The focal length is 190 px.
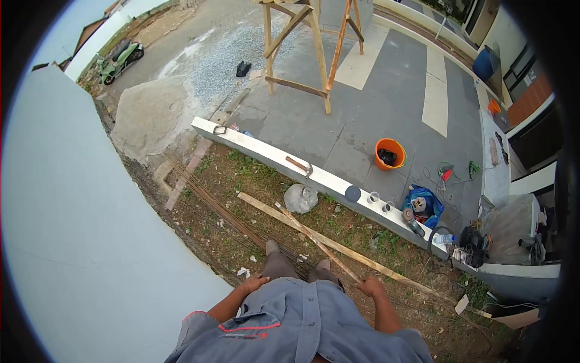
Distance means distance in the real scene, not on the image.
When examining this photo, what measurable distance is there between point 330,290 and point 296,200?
0.96 meters

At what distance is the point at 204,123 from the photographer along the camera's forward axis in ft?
4.86

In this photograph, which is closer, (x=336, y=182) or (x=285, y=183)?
(x=336, y=182)

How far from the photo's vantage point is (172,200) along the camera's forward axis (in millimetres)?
1591

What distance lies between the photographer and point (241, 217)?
150.3cm

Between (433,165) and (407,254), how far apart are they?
0.96 metres

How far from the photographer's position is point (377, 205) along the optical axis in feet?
3.70

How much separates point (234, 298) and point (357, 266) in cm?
115.3

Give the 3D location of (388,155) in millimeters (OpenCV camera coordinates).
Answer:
(944, -339, 1490)

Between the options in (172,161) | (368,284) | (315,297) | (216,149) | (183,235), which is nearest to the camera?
(315,297)

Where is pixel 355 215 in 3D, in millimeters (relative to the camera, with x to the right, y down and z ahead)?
(579, 188, 1451)

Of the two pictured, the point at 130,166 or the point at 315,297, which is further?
the point at 130,166

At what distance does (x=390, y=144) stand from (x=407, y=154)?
376mm

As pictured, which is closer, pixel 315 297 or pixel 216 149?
pixel 315 297

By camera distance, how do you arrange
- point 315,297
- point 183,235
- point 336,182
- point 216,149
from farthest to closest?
1. point 216,149
2. point 183,235
3. point 336,182
4. point 315,297

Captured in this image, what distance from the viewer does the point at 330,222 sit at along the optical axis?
147.0 centimetres

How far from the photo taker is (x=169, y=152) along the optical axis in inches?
77.78

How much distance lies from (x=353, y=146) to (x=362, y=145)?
0.331 feet

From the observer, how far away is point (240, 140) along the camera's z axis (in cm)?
135.4

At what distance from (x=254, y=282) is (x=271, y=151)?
37.81 inches

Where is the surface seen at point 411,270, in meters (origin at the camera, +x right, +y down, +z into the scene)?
(1.128, 0.692, 1.277)

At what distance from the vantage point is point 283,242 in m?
1.46

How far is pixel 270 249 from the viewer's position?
4.353 ft
